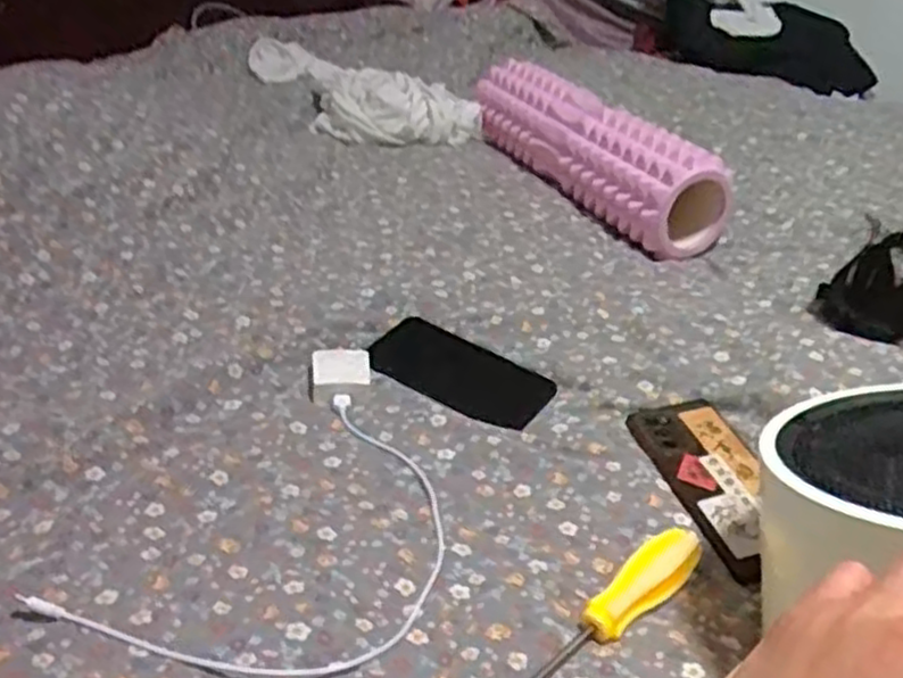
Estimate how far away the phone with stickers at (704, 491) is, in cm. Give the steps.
Opposite edges: (637, 410), (759, 580)
True span ≈ 15.0 cm
Span in pixels = √((759 − 637)² + (580 − 410)²) = 209 px
Focal length ≈ 830 px
Depth = focal length × true span / span in pixels = 830 × 15.0 / 209 = 59.6 cm
